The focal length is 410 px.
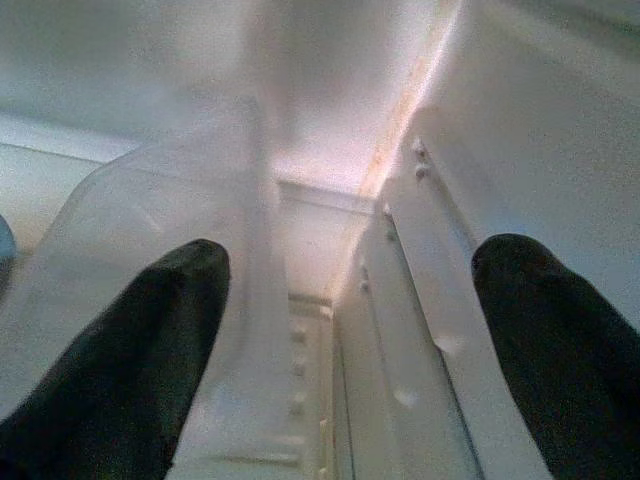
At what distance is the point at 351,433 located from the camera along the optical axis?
0.313 m

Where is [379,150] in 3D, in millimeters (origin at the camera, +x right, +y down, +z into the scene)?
(45, -64, 304)

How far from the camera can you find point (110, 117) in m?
0.280

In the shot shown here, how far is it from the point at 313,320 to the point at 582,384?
0.341 m

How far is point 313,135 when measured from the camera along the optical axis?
0.968 ft

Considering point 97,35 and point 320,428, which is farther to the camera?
point 320,428

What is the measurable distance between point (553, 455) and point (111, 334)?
7.7 cm

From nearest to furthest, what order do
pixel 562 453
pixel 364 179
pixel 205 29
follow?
pixel 562 453 → pixel 205 29 → pixel 364 179

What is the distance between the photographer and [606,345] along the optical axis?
0.061 metres

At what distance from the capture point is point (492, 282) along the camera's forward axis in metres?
0.090

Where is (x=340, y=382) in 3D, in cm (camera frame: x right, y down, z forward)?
(1.8, 12.6, 34.7)

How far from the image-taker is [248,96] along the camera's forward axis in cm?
27.6

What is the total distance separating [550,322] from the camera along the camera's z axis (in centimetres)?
7.0

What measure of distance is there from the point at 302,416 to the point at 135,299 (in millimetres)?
290

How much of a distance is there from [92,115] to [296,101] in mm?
141

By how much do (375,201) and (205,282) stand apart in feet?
0.849

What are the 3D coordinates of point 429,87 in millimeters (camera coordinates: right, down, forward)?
(75, -101, 277)

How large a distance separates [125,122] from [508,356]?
285 millimetres

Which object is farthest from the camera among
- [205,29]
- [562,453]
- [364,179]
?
[364,179]

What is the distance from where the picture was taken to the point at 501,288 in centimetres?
8.6

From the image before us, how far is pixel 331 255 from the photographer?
0.363 meters

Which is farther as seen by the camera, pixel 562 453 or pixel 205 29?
pixel 205 29

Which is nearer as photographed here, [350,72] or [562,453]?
[562,453]
